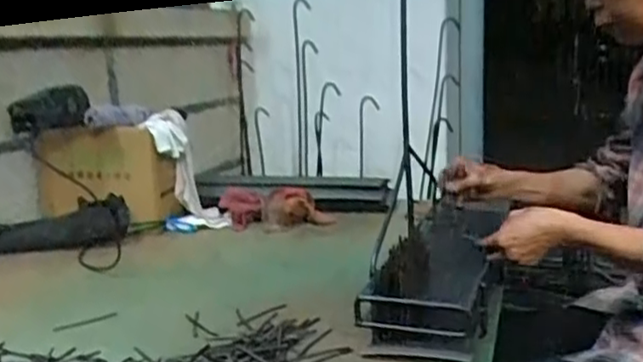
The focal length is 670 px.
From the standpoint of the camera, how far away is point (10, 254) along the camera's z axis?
1428 millimetres

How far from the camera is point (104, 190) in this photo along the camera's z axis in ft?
5.107

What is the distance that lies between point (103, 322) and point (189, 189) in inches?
24.10

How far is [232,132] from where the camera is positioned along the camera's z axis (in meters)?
2.468

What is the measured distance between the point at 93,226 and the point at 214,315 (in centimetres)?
46.6

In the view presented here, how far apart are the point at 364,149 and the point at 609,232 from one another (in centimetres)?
153.3

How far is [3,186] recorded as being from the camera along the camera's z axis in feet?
4.921

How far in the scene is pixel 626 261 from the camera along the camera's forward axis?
0.856 m

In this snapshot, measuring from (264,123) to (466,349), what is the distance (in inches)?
67.88

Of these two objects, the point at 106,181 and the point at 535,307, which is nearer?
the point at 535,307

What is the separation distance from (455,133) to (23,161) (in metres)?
1.398

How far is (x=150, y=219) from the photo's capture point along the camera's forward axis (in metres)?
1.603

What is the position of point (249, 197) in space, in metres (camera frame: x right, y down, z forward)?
(-0.180, 0.042, 1.675)

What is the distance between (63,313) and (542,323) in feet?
2.640

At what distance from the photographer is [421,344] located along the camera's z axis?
861 mm

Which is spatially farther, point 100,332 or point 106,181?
point 106,181

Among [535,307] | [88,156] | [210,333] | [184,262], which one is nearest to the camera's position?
[210,333]

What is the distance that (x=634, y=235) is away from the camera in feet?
2.752

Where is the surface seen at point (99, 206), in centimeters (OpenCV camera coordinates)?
(-46.3, 5.4, 139.8)

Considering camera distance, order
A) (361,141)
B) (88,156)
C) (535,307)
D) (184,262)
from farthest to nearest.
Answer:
(361,141) > (88,156) > (184,262) > (535,307)

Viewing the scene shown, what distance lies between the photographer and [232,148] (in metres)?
2.475

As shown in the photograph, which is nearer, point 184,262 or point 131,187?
point 184,262

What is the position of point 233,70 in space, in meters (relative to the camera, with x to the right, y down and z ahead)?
(-0.319, -0.402, 2.423)
